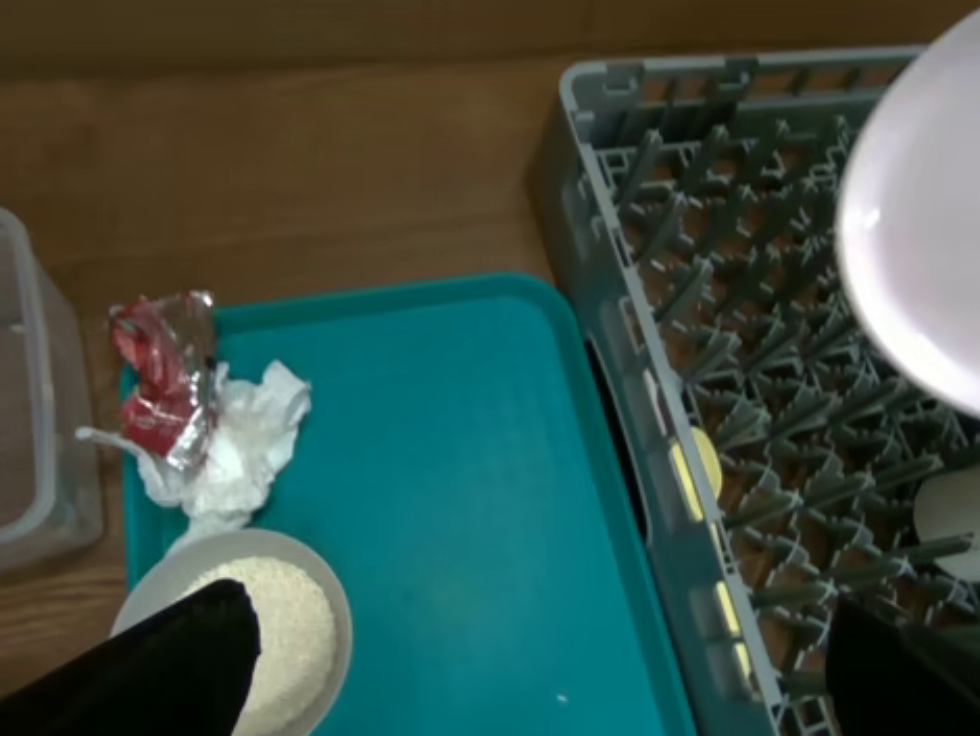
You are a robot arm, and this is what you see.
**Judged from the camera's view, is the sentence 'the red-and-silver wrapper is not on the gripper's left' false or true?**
false

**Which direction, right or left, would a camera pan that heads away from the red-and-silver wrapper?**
right

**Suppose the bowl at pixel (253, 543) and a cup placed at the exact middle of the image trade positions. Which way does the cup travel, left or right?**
left

